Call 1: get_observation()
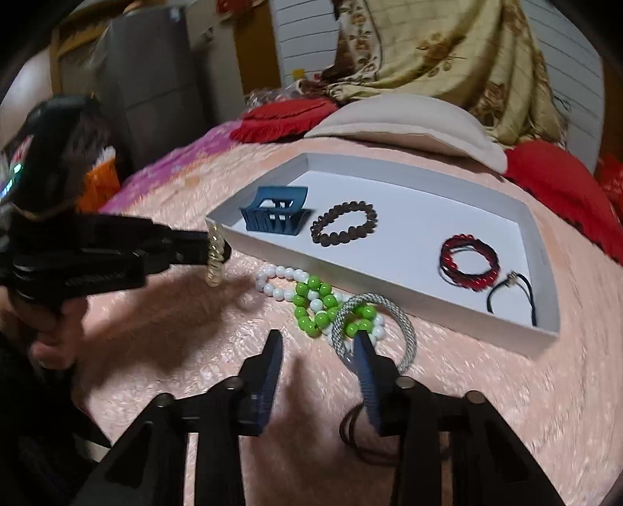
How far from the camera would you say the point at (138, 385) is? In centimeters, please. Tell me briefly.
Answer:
It's about 13.6 cm away.
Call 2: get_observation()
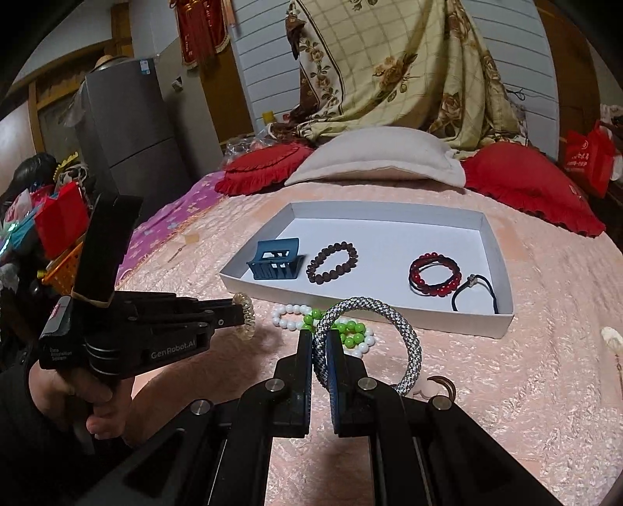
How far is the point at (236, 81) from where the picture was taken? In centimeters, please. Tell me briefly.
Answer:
The point at (236, 81) sits about 104.8 cm away.
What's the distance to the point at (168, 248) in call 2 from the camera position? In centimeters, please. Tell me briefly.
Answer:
I'd estimate 48.1 cm.
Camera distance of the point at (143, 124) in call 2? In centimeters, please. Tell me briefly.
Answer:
Close to 97.6 cm.
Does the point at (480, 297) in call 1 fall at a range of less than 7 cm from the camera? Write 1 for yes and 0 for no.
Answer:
0
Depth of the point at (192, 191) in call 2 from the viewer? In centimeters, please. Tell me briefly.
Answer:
Somewhere near 83.0 cm.
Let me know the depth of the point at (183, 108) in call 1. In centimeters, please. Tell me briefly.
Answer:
Around 106.1 cm.
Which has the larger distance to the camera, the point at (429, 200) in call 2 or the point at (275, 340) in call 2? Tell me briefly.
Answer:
The point at (429, 200) in call 2.
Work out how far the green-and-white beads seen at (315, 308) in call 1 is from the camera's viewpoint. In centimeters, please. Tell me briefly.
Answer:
It's roughly 16.4 cm from the lens.
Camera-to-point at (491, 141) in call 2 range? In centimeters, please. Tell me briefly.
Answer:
Estimated at 69.0 cm.
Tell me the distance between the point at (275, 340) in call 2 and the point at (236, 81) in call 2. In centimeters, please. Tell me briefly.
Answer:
Roughly 156.0 cm.
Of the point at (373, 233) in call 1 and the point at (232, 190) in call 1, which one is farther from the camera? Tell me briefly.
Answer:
The farther one is the point at (232, 190) in call 1.
